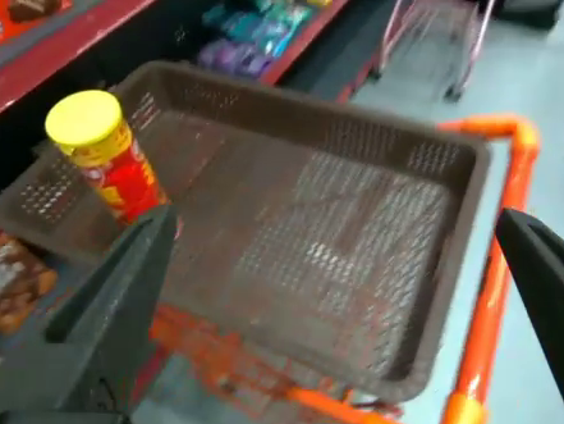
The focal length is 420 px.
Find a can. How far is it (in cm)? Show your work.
Location: (88, 130)
Edges: (80, 169), (136, 141)
Size in pixels = sqrt((136 - 80)^2 + (169 - 141)^2) = 63 px
Physical size ≈ 6.0 cm
Distance = focal length * physical size / size in pixels = 420 * 6.0 / 63 = 40.0 cm
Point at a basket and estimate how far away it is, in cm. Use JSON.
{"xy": [325, 191], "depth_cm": 59.4}
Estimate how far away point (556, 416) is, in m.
1.062
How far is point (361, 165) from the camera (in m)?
0.616
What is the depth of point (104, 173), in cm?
42.6
